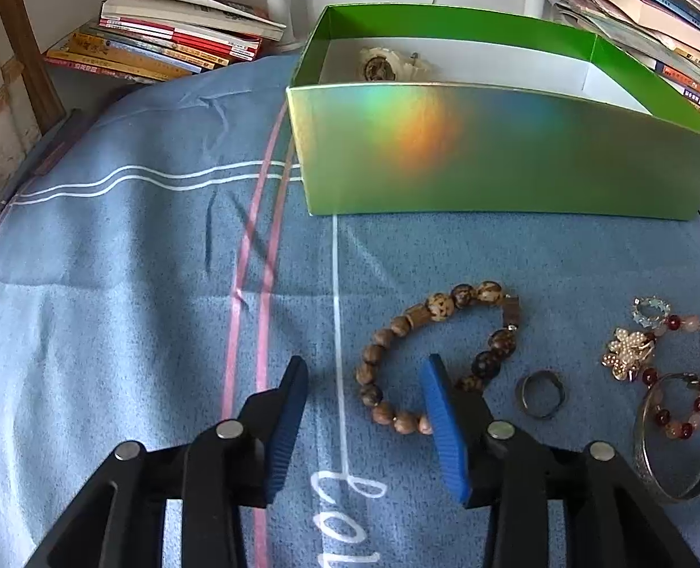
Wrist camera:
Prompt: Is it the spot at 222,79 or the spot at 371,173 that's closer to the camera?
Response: spot at 371,173

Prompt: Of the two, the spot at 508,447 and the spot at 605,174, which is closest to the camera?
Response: spot at 508,447

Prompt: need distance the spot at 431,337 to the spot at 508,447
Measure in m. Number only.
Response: 0.070

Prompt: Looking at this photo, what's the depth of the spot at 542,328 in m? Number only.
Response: 0.134

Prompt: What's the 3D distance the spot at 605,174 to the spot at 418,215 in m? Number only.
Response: 0.107

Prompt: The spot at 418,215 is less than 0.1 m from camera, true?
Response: No.

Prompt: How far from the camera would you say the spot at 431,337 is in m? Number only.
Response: 0.137

